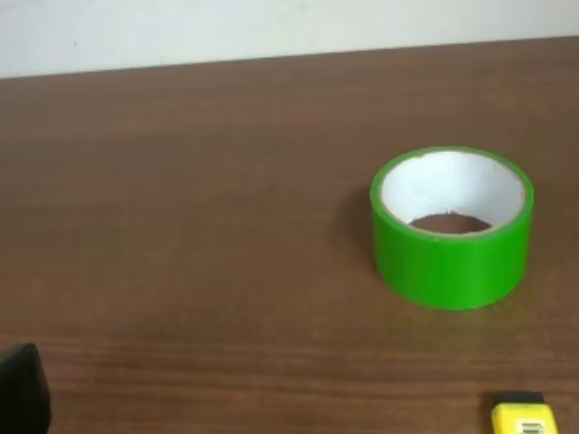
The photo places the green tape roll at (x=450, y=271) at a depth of 12 inches.
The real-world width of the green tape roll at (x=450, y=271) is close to 3 inches.
